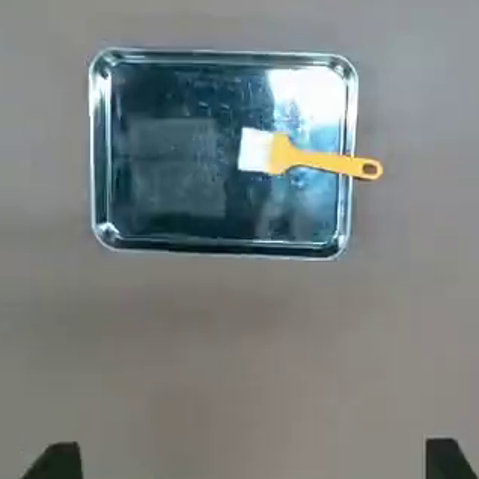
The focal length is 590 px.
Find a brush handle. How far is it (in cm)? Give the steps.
Location: (357, 167)
Edge pixels: (292, 159), (382, 171)
Size in the image = sqrt((382 - 292)^2 + (171 - 159)^2) = 91 px
Physical size: about 9.1 cm
Depth = focal length * physical size / size in the image = 590 * 9.1 / 91 = 59.0 cm
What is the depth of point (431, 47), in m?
0.57
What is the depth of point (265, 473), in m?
0.66
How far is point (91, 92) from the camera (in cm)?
57.2
